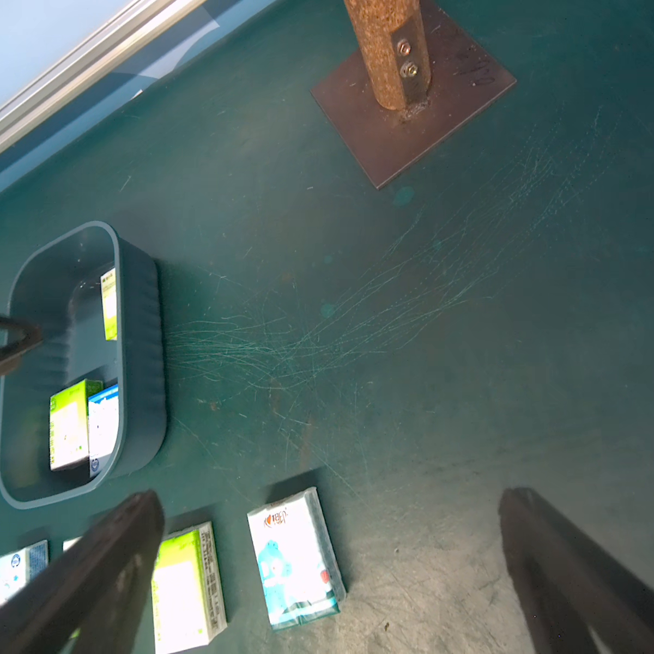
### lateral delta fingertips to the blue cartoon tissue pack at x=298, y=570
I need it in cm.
Left by 1.8 centimetres.

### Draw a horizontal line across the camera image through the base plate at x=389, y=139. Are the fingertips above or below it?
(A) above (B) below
(B)

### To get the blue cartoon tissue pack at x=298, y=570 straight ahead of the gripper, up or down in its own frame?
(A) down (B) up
(A)

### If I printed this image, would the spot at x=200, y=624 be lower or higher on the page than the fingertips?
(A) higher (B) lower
(B)

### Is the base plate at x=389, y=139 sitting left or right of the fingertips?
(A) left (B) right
(B)

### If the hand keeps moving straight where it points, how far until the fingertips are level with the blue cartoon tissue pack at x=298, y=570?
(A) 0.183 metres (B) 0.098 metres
(B)

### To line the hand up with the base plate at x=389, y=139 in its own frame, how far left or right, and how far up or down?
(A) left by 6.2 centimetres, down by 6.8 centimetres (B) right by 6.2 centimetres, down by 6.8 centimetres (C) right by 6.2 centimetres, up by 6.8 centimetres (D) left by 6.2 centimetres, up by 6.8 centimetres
(C)

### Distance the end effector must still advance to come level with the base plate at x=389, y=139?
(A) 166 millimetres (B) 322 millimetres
(B)

